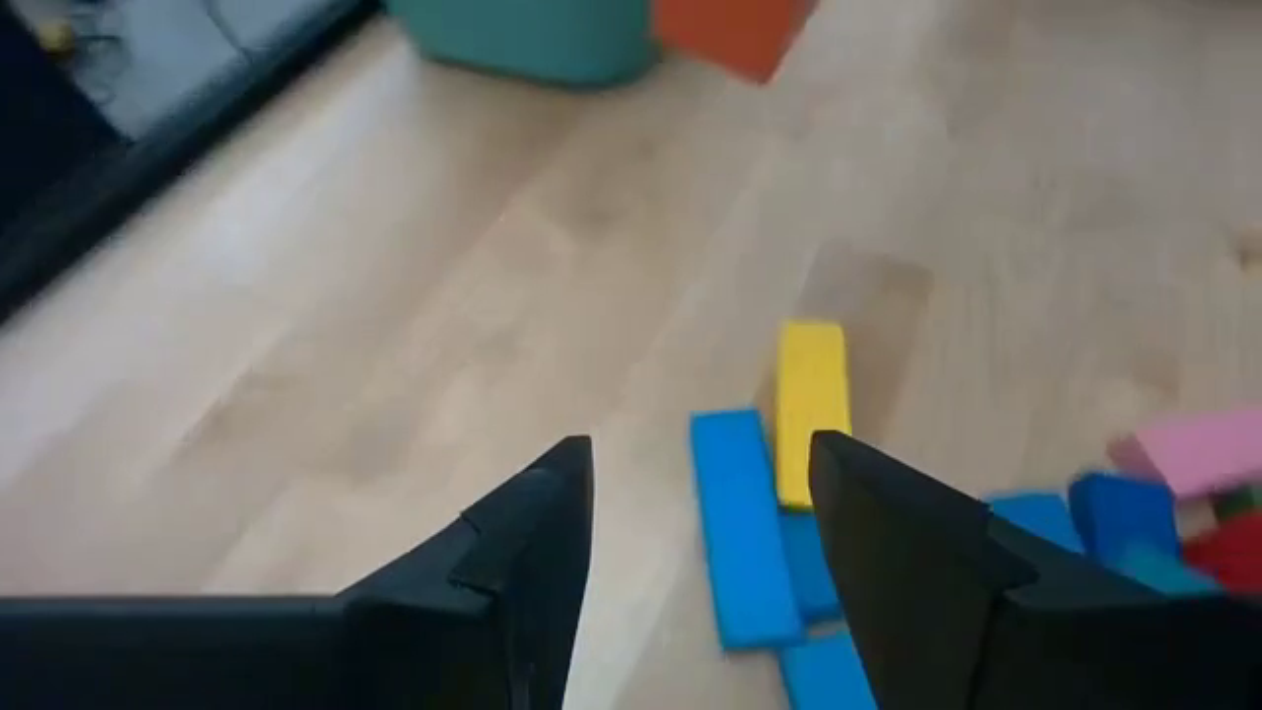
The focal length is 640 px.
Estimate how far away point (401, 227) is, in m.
0.292
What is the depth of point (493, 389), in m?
0.246
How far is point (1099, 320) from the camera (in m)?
0.255
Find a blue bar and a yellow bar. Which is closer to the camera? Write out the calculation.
Blue bar: at (740, 523), depth: about 20.1 cm
Yellow bar: at (813, 405), depth: about 22.3 cm
Compare the depths: 20.1 < 22.3
Closer: blue bar
